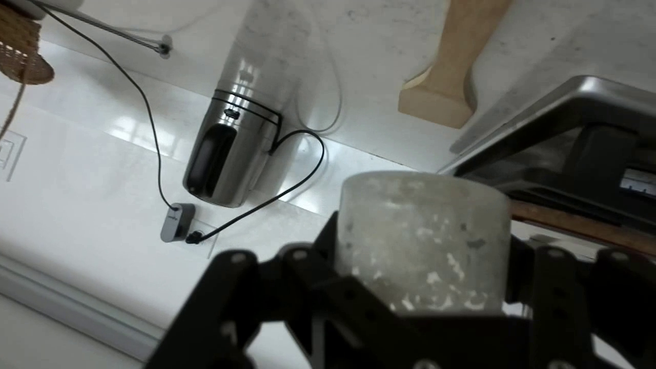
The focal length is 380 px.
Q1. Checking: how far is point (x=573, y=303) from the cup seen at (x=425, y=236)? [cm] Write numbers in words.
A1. four centimetres

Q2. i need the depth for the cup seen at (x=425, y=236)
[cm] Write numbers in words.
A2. twelve centimetres

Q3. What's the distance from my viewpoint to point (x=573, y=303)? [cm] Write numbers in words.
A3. nine centimetres

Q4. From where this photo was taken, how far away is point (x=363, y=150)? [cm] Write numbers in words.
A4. seventy-four centimetres

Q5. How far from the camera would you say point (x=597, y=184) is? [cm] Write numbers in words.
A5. twenty-one centimetres

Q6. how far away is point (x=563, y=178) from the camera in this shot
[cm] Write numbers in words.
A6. twenty-one centimetres

